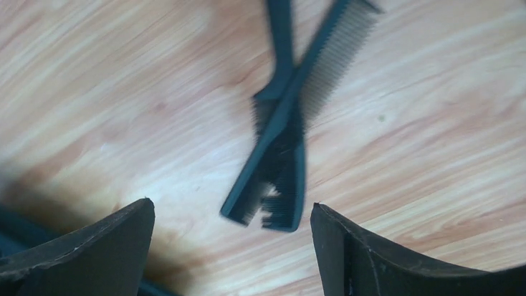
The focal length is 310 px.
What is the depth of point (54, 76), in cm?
22.7
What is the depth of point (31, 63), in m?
0.23
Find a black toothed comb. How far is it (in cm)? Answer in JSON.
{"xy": [298, 89], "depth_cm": 20.8}
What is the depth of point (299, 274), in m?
0.28
